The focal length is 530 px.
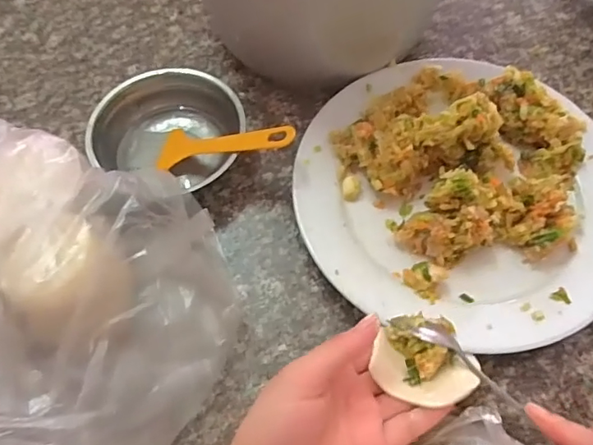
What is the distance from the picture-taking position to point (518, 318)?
0.352 m

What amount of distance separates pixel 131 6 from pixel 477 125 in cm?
36.1

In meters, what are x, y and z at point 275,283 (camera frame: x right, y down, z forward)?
(-0.015, 0.045, 0.388)

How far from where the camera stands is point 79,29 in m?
0.511

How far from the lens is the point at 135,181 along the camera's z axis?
33.7 centimetres

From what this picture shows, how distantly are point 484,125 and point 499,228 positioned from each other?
0.075 metres

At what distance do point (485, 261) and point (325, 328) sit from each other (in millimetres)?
126

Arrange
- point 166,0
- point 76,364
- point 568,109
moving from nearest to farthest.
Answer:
point 76,364, point 568,109, point 166,0

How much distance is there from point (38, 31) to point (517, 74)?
0.441 m

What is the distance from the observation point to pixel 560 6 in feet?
1.691

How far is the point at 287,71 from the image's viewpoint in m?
0.450

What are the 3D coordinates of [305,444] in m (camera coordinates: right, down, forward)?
(0.005, 0.113, 0.266)

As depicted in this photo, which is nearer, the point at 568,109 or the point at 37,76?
the point at 568,109

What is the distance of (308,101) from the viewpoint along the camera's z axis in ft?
1.537

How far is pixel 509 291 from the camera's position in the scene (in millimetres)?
371

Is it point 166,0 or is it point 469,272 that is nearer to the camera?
point 469,272

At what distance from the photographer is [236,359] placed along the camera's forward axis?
0.363m

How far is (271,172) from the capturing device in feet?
1.421

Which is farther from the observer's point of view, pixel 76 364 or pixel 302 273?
pixel 302 273

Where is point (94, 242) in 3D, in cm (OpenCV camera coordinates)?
(-12.5, 1.2, 32.5)

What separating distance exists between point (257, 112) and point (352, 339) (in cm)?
25.1

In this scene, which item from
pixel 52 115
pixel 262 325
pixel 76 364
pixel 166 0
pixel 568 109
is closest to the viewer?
pixel 76 364
